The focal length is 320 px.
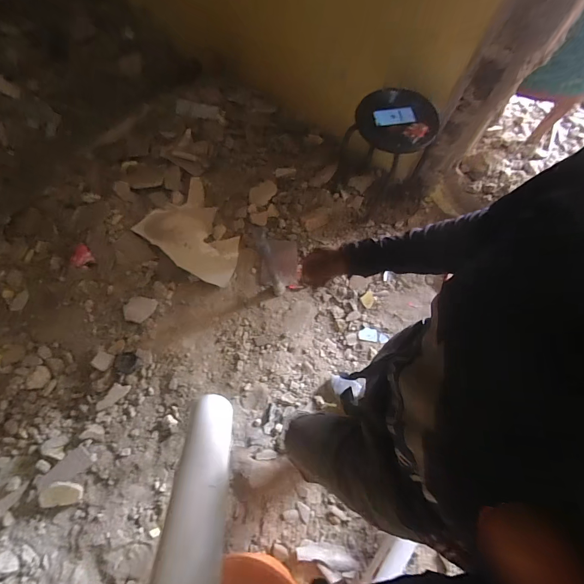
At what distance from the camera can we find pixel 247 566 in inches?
41.24

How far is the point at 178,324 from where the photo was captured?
148.4cm

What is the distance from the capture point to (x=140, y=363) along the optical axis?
4.647ft

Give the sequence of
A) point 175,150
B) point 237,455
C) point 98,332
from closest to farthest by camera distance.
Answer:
1. point 237,455
2. point 98,332
3. point 175,150

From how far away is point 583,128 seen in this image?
1.62m

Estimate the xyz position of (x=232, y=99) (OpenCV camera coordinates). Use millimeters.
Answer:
(-361, -1163, 1878)

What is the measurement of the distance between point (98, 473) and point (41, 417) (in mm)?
344

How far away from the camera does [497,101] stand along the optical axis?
112.4 cm

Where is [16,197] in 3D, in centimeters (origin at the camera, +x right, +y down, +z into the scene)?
(-166.8, -57.6, 190.6)

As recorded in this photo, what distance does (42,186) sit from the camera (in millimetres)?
1948

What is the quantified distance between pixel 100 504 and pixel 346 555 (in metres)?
0.94

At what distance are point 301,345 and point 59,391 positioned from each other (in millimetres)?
1051

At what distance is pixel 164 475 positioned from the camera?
129.9 cm

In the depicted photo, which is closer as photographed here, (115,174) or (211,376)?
(211,376)

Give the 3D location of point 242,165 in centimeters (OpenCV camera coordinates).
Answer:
(-27.4, -70.3, 174.2)

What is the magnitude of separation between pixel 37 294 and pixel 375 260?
161.9 cm

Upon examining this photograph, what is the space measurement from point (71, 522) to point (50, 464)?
225 mm

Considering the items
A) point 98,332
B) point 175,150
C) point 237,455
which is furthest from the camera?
point 175,150

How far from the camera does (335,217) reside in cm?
163.4

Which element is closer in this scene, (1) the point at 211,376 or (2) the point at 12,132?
(1) the point at 211,376

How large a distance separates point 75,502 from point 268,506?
2.408 ft

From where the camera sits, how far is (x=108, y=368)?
138.5 cm

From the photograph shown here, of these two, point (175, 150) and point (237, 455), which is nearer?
point (237, 455)
